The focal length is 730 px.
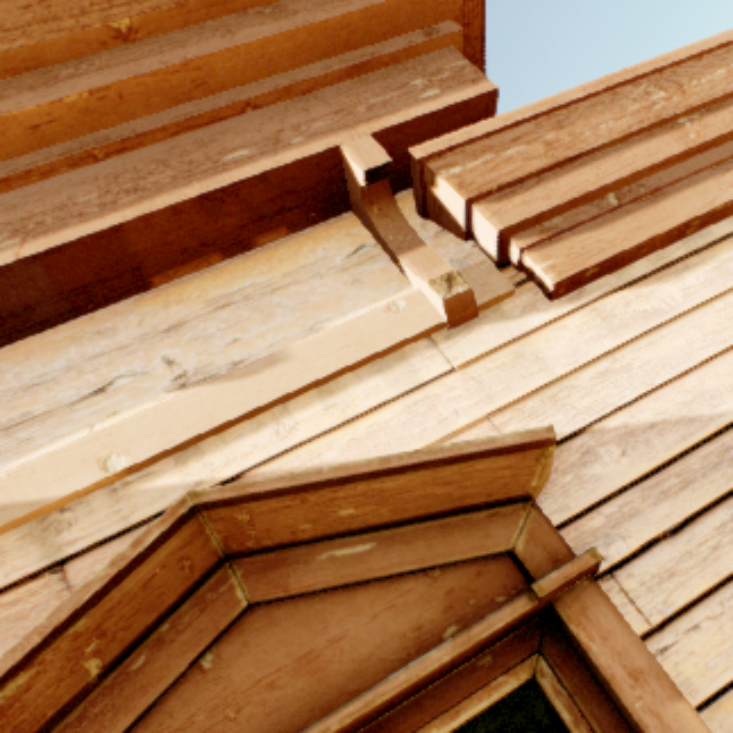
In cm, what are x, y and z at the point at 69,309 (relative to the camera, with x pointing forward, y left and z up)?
(207, 74, 13)

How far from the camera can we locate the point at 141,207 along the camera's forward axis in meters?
2.00

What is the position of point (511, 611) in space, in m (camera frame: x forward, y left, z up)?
(1.36, -0.29, -0.49)

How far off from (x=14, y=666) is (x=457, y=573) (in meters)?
0.81

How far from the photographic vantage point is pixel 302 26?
219 cm

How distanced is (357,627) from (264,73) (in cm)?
157

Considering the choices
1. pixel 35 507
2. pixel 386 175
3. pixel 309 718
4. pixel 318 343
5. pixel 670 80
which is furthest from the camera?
pixel 670 80

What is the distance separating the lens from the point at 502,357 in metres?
1.83

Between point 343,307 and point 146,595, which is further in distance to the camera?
point 343,307

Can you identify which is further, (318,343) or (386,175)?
(386,175)

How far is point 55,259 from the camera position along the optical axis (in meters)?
1.96

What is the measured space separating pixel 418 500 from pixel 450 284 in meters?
0.62

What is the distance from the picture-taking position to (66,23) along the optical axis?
2.13 m

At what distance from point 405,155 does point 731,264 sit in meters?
0.99

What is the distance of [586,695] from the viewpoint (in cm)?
132

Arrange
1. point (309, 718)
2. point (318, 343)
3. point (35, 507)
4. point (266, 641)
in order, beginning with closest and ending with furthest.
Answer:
point (309, 718) < point (266, 641) < point (35, 507) < point (318, 343)

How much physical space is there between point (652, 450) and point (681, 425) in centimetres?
11

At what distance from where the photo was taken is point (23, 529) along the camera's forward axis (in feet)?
5.58

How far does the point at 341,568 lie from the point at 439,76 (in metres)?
1.49

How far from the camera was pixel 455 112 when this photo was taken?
7.13ft

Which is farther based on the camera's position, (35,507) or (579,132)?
(579,132)

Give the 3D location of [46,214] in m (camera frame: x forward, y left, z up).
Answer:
(2.01, 0.76, 0.35)

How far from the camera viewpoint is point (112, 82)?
6.83 ft
